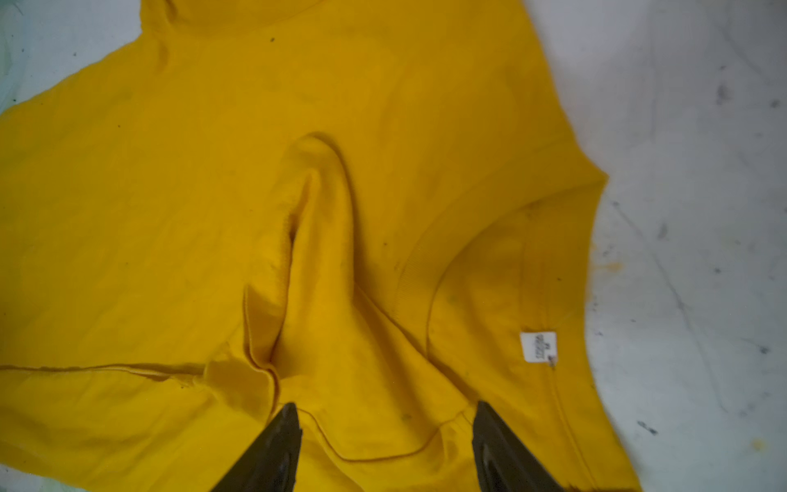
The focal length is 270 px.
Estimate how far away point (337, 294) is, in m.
0.16
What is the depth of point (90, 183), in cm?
22.6
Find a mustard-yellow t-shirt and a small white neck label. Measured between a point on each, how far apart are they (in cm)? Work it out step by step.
Mustard-yellow t-shirt: pixel (299, 197), depth ~ 15.6 cm
Small white neck label: pixel (539, 344), depth ~ 13.6 cm
Gap across the image ~ 14.4 cm
Depth gap = 15.6 - 13.6 = 2.0 cm
Total distance = sqrt(gap across the image**2 + depth gap**2) = sqrt(14.4**2 + 2.0**2) = 14.5 cm
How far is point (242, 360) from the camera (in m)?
0.19
